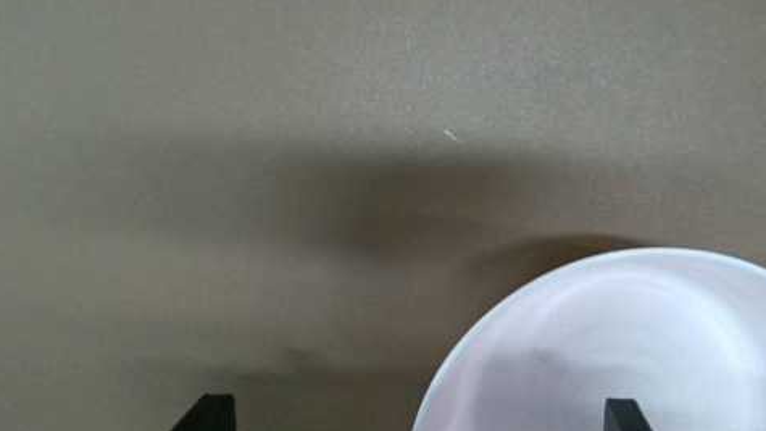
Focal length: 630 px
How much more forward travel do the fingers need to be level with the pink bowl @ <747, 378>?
About 22 millimeters.
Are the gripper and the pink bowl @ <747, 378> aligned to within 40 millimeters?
No
